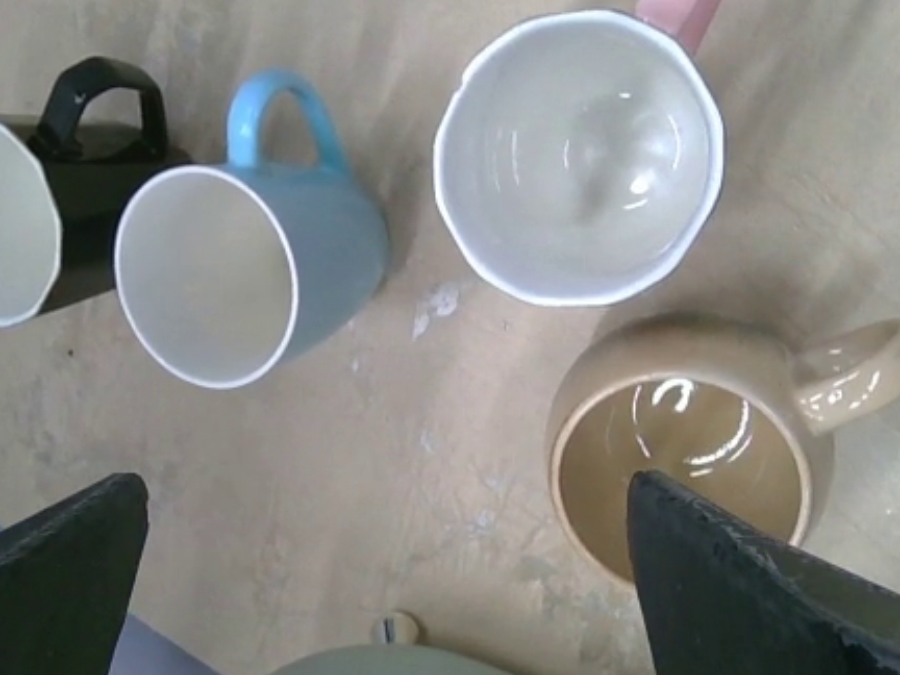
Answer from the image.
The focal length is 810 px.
From the camera's view, is the claim 'the pale pink mug at <578, 151> is not left of the black mug at <17, 201>' mistaken?
[A] yes
[B] no
-> B
Would the tan mug at <763, 398> have to shift right in the image to move horizontally toward the light blue mug at <248, 255>?
[A] no
[B] yes
-> A
Which direction, right or left, should a viewer glance to move from the pale pink mug at <578, 151> over to the black mug at <17, 201> in this picture?
[A] left
[B] right
-> A
If the frame stays fixed, which way must the picture move to put the tan mug at <763, 398> in the centre, left or right?
[A] right
[B] left
-> B
Could the gripper sweep through the whole left half of the photo and hit the light blue mug at <248, 255>?
[A] yes
[B] no
-> A
